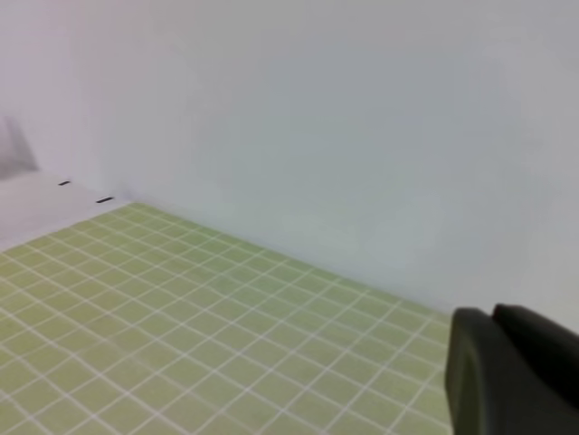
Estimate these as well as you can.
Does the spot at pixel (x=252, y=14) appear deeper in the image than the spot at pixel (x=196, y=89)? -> nope
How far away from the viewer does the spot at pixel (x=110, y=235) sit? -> 916mm
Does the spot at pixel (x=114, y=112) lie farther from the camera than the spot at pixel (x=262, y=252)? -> yep
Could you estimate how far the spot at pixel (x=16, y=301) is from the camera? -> 727mm
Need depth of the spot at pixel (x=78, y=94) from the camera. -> 1049mm
